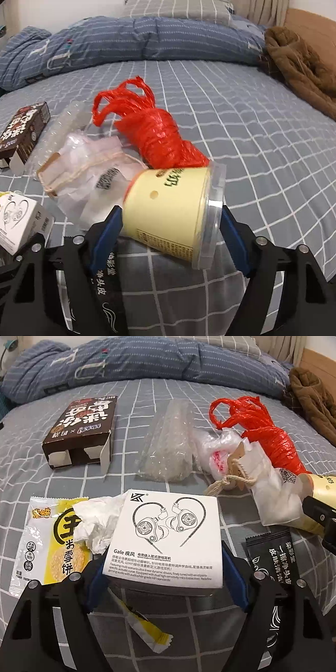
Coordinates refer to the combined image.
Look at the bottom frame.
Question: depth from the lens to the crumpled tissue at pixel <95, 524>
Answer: 11.1 cm

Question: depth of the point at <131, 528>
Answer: 10.0 cm

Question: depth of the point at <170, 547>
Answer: 9.2 cm

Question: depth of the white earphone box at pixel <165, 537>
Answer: 9.6 cm

